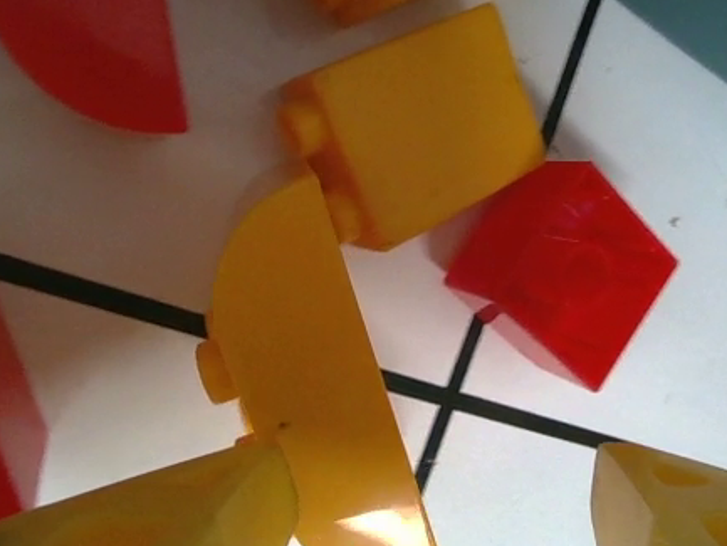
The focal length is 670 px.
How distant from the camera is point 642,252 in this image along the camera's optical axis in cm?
12.4

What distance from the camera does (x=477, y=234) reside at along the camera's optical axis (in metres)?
0.131

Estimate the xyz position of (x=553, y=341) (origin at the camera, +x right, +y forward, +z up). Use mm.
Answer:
(34, 118, -12)

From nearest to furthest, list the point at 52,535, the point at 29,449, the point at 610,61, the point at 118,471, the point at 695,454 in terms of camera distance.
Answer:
the point at 52,535, the point at 29,449, the point at 118,471, the point at 610,61, the point at 695,454

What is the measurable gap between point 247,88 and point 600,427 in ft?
0.365

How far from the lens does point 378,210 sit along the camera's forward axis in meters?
0.111

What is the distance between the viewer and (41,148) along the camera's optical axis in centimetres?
10.6

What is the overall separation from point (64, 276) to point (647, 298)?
0.341 ft

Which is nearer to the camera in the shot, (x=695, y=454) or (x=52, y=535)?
(x=52, y=535)

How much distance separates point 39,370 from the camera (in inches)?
4.36

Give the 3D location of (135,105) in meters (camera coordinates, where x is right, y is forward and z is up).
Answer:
(-0.027, 0.082, 0.020)

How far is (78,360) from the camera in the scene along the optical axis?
0.113m

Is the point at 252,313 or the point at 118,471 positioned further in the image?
the point at 118,471

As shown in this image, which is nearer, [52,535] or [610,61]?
[52,535]

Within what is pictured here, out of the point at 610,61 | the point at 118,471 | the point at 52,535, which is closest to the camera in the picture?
the point at 52,535

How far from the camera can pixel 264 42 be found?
115 millimetres

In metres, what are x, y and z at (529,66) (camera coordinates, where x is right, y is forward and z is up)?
(0.035, 0.135, 0.043)

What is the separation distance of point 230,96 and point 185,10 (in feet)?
0.050

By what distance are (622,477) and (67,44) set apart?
8.3 centimetres

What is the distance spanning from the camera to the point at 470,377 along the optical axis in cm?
14.1

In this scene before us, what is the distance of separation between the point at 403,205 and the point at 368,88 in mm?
20

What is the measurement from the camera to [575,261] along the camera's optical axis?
0.119m

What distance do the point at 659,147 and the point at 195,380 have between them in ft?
0.376
